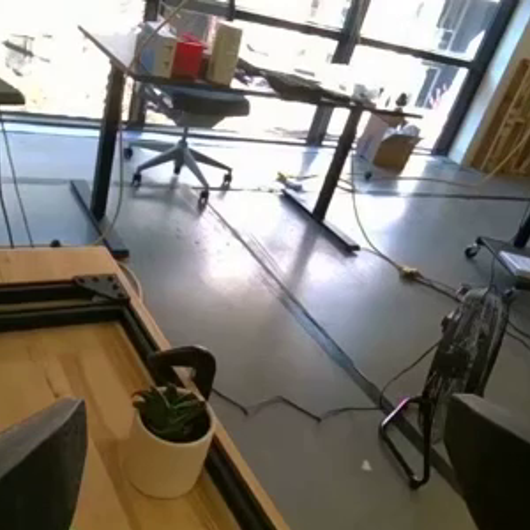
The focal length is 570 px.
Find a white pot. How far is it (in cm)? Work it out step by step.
Position in the image: (163, 465)
Endpoints: (124, 451), (202, 465)
Apparent span = sqrt((202 - 124)^2 + (465 - 451)^2) = 79 px
Actual span: about 7.3 cm
Depth = focal length * actual span / apparent span = 570 * 7.3 / 79 = 52.7 cm
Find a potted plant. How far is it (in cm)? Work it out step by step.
Position in the image: (170, 431)
Endpoints: (157, 497), (178, 388)
Apparent span = sqrt((178 - 157)^2 + (497 - 388)^2) = 111 px
Actual span: about 10.2 cm
Depth = focal length * actual span / apparent span = 570 * 10.2 / 111 = 52.4 cm
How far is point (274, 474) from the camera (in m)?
1.76
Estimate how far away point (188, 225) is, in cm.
303.9
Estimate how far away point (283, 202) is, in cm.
363.8
